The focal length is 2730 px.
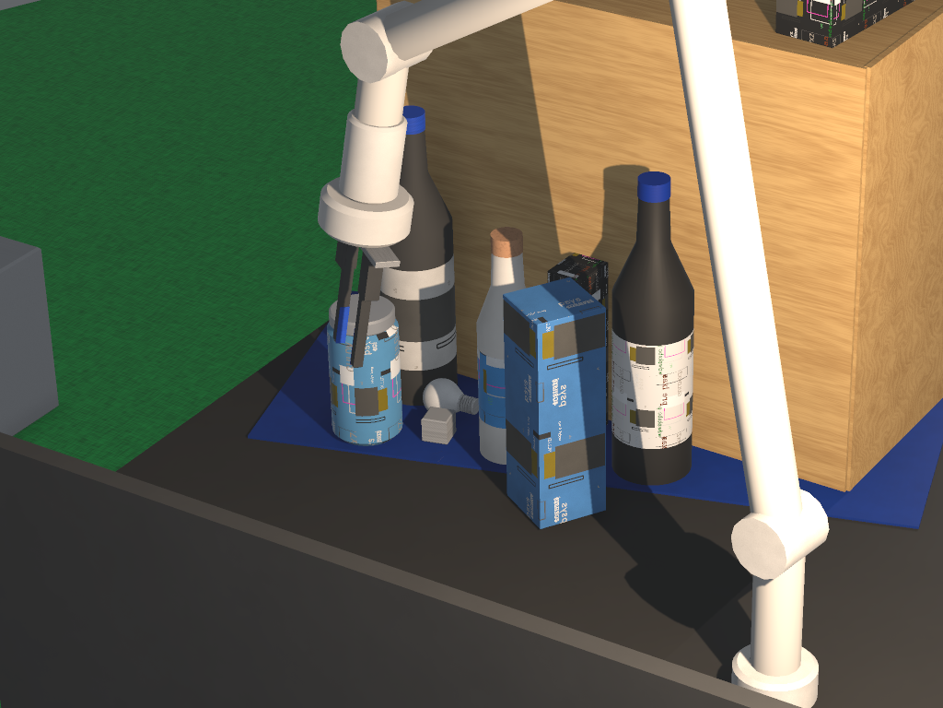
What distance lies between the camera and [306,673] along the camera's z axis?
7.594 feet

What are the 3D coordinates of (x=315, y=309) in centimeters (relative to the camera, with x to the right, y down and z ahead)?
(-26.4, -7.6, 461.5)

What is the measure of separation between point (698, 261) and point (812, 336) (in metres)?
0.129

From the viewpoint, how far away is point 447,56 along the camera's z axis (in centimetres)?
259.6

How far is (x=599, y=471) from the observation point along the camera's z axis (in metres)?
2.507

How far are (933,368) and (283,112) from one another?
2842 millimetres

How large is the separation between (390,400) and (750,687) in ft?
1.776

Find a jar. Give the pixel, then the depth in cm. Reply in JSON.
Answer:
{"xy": [368, 386], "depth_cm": 260.5}

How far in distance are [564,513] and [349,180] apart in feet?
1.248

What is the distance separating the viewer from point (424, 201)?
8.588ft

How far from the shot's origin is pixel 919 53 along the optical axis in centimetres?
242.5

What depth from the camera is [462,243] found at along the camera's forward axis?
268.5cm

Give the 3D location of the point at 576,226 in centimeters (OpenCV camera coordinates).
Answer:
(9.9, -12.1, 259.5)

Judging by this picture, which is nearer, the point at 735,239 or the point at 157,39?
the point at 735,239

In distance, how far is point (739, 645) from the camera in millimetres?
2343

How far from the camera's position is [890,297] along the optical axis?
2513 millimetres

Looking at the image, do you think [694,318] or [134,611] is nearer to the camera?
[134,611]

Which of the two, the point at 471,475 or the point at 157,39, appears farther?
the point at 157,39
